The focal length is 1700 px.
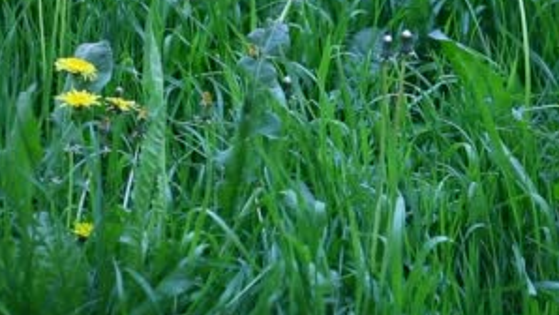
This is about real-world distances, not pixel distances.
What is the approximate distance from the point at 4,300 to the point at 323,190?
667 mm

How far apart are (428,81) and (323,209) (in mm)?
868

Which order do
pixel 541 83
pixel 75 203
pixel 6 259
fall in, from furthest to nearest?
pixel 541 83
pixel 75 203
pixel 6 259

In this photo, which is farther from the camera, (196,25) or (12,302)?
(196,25)

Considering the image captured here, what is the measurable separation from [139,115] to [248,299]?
1.50ft

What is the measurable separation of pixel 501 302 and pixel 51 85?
1.06 m

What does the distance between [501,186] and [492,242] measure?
0.61ft

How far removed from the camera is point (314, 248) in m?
2.82

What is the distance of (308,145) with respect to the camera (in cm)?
311

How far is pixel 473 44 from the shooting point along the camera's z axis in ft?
12.5

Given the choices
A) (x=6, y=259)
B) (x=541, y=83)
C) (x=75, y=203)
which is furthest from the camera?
(x=541, y=83)

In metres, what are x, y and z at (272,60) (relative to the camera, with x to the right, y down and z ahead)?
(-0.01, -0.20, 3.55)

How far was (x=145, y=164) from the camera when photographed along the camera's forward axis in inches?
114

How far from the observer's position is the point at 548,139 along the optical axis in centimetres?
327

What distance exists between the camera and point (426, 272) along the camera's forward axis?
2.80 meters

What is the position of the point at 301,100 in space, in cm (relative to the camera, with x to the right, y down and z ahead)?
(4, -11, 325)

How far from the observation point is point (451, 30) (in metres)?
3.87

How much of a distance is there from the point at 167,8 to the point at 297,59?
0.30 metres

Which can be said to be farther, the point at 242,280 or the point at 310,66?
the point at 310,66

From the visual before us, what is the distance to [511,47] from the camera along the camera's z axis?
3.76 m

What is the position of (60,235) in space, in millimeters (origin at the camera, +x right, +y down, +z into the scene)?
(-339, 121, 2637)

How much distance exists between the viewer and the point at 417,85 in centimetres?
369

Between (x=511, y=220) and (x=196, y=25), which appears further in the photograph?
(x=196, y=25)
